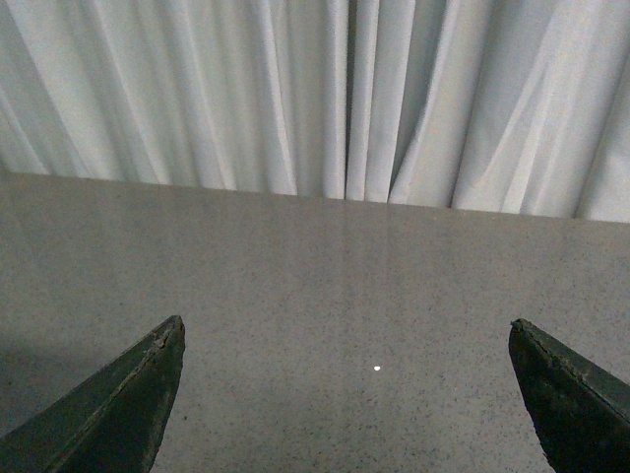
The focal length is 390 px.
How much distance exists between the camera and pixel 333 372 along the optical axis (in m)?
0.374

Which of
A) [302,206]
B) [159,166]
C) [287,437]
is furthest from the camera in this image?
[159,166]

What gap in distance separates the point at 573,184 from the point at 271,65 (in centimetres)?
48.9

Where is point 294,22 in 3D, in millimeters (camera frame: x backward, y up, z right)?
(-570, 320, -30)

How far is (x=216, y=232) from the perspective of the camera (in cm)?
60.1

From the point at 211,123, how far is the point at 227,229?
19.6 cm

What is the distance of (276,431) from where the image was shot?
12.82 inches

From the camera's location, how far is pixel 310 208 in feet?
2.158

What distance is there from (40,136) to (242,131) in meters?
0.423

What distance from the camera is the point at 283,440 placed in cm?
31.8

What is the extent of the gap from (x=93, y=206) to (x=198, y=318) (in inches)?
14.94

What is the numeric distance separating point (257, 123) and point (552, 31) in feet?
1.416

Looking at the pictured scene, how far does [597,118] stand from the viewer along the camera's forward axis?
532 mm

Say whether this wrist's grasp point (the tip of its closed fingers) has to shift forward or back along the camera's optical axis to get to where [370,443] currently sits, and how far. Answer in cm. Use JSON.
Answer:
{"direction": "forward", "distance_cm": 21.4}

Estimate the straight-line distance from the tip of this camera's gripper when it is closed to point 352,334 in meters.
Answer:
0.326

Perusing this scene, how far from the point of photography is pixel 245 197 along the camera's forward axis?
700 mm

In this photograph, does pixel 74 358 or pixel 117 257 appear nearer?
pixel 74 358

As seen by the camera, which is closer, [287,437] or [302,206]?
[287,437]

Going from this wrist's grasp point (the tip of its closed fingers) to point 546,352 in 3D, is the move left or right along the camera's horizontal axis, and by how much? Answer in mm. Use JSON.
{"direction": "right", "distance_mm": 42}

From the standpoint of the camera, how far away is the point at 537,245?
54.5cm

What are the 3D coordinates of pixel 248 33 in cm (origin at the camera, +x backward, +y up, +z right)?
(-58.3, 31.1, -10.0)

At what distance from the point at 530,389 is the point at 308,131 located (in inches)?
23.99

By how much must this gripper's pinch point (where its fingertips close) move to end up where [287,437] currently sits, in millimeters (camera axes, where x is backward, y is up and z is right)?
(-220, -138, -30)

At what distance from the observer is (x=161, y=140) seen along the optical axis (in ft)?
2.386

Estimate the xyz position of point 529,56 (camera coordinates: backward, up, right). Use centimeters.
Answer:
(-47.3, 22.5, 26.1)

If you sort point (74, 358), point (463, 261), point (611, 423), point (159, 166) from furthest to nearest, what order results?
point (159, 166)
point (463, 261)
point (74, 358)
point (611, 423)
